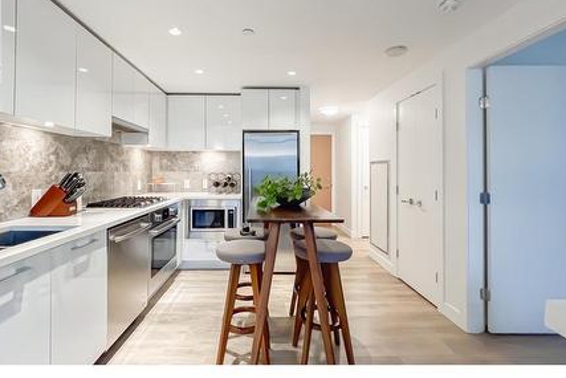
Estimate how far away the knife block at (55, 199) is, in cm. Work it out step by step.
Opposite edges: (29, 210), (77, 210)
Real size ≈ 33.3 cm
Size in pixels = 77 − 29 = 48 px
Focal length ≈ 300 px
Distance from the camera = focal length × real size ÷ size in pixels = 300 × 33.3 ÷ 48 = 208.1 cm
